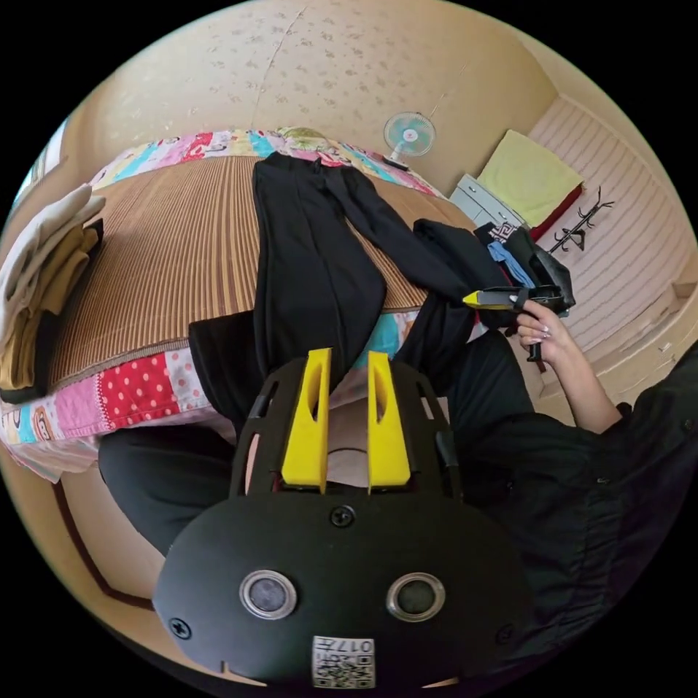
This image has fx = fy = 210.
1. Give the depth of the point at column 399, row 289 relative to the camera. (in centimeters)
Roughly 39.9 cm from the viewpoint.
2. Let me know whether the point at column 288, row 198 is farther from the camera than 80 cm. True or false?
False.
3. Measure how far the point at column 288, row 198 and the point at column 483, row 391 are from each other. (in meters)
Around 0.651 m.
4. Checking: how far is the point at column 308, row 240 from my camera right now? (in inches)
The depth is 13.9 in.
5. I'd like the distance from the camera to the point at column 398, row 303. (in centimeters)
It's about 38.0 cm away.
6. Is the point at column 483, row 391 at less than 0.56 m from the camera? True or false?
True.
